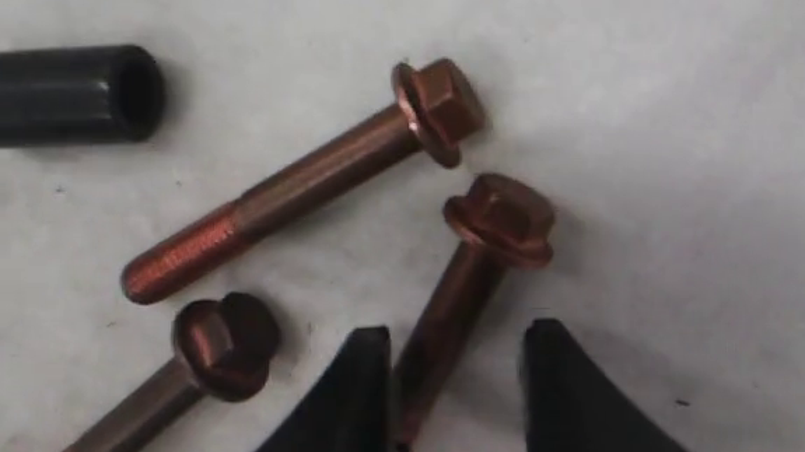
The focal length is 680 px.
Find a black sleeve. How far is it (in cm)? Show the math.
Location: (77, 93)
Edges: (80, 48), (84, 143)
Apparent size = √((84 − 80)² + (143 − 48)²) = 95 px
True size ≈ 1.6 cm
Depth = focal length × true size / apparent size = 680 × 1.6 / 95 = 11.5 cm
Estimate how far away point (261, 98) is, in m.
0.121
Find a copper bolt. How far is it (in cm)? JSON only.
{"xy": [500, 220], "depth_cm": 11.3}
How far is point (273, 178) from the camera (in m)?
0.119
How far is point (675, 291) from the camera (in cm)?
12.1
